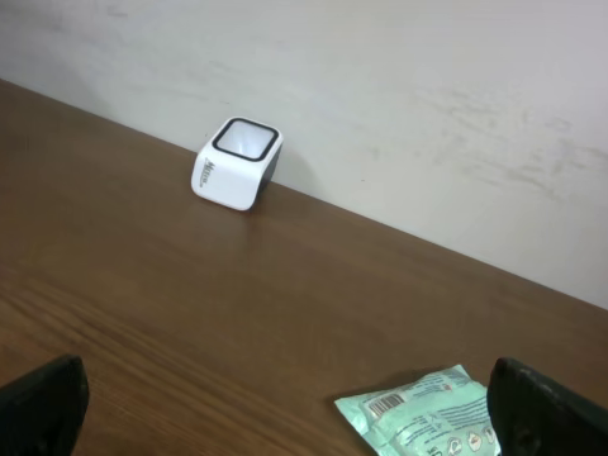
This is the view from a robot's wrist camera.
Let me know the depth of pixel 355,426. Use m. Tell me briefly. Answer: Looking through the camera, pixel 355,426 is about 0.28 m away.
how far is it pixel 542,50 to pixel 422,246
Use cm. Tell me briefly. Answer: The straight-line distance between pixel 542,50 and pixel 422,246 is 28 cm.
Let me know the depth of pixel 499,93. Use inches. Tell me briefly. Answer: From the viewpoint of this photo, pixel 499,93 is 21 in away.
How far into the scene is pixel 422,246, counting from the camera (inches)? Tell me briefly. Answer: Seen from the camera, pixel 422,246 lies at a depth of 24 in.
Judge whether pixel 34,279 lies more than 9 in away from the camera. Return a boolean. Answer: True
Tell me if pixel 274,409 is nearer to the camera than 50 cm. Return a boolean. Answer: True
